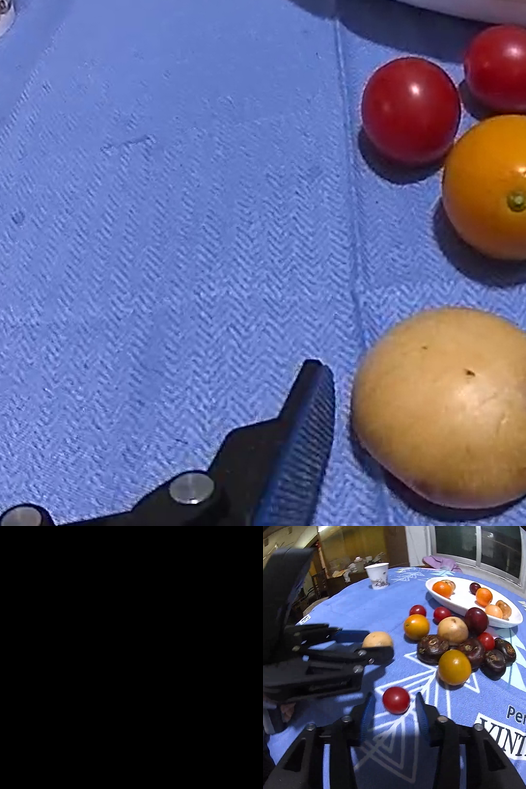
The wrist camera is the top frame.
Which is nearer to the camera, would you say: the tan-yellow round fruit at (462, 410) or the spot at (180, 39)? the tan-yellow round fruit at (462, 410)
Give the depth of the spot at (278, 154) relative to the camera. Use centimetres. approximately 18.8 cm
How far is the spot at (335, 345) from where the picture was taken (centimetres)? approximately 14.4 cm
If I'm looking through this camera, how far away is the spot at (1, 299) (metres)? approximately 0.168 m
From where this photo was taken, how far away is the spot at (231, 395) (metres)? approximately 0.140 m
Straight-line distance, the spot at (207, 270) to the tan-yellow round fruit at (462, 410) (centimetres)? approximately 8.5 cm
